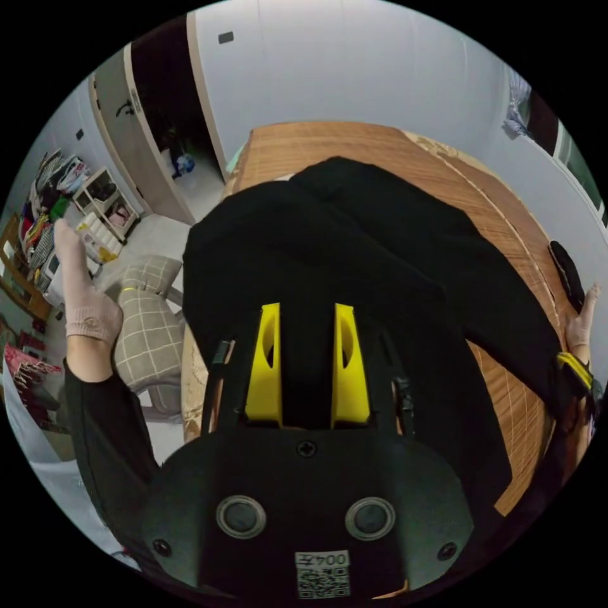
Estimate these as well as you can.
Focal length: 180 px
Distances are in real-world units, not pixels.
direct distance the spot at pixel (x=336, y=461)–the spot at pixel (x=172, y=247) - 1.656 metres.
greater camera distance (the spot at pixel (x=346, y=445), the spot at pixel (x=398, y=164)) - The spot at pixel (x=398, y=164).
spatial distance the spot at pixel (x=346, y=445) to the spot at pixel (x=178, y=373) - 0.362 metres.
